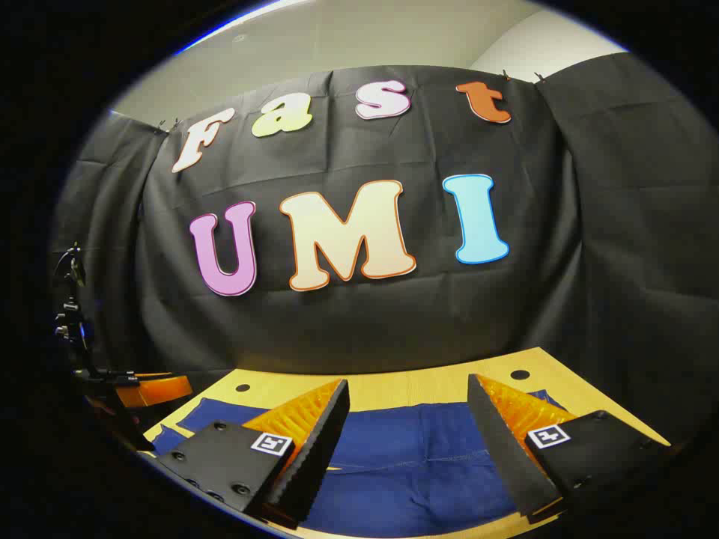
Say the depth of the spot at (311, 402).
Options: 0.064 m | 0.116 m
0.116 m
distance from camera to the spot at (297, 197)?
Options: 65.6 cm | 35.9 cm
65.6 cm
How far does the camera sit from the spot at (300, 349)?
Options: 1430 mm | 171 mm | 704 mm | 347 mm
704 mm
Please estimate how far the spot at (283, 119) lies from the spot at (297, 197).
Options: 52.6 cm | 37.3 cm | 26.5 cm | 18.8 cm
37.3 cm
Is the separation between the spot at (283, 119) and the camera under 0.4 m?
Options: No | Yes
No
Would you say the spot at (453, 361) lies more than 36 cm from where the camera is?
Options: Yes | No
Yes
